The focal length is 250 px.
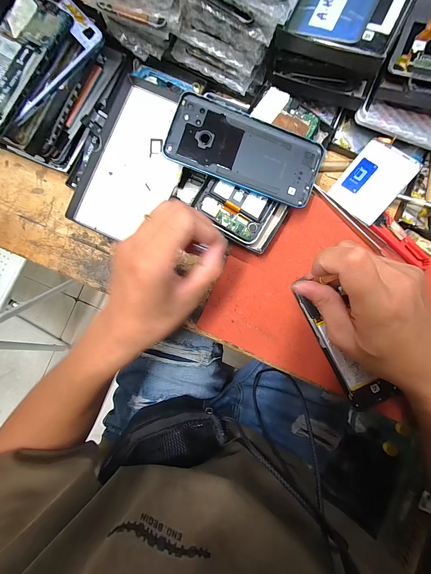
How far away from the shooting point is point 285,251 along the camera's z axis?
29.9 centimetres

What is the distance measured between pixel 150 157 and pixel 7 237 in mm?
204

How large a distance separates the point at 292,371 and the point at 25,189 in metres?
0.396

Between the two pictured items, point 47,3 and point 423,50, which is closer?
point 423,50

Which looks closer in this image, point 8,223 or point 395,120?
point 395,120

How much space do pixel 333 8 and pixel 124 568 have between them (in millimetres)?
493

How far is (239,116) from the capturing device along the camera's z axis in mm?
267

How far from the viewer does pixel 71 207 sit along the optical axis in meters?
0.286

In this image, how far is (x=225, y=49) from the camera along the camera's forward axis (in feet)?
0.847

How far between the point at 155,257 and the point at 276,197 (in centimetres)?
16.8

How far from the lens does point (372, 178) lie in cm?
28.5

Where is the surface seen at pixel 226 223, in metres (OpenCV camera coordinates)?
(0.012, -0.069, 0.273)

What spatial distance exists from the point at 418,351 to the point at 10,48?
0.477 meters

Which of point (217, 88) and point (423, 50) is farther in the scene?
point (217, 88)

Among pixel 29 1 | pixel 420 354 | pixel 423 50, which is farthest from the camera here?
pixel 29 1

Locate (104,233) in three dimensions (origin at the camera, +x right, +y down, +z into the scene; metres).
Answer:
(-0.131, -0.063, 0.292)

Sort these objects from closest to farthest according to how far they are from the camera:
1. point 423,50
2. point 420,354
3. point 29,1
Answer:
point 420,354, point 423,50, point 29,1

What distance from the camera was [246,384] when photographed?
475 millimetres

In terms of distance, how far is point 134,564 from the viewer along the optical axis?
181 mm

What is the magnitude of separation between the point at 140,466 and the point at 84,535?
96 millimetres

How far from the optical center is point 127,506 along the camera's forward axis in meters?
0.231

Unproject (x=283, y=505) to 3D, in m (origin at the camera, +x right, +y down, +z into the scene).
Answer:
(0.078, 0.250, 0.284)

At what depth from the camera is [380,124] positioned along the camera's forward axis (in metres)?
0.263
